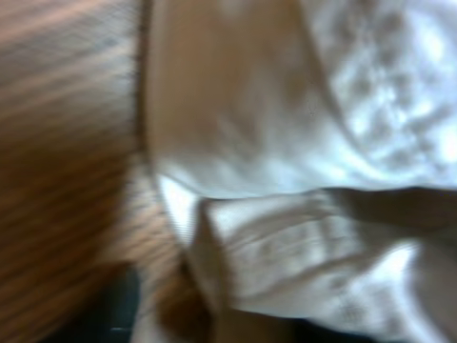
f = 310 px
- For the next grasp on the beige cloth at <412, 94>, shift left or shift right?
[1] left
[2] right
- 2
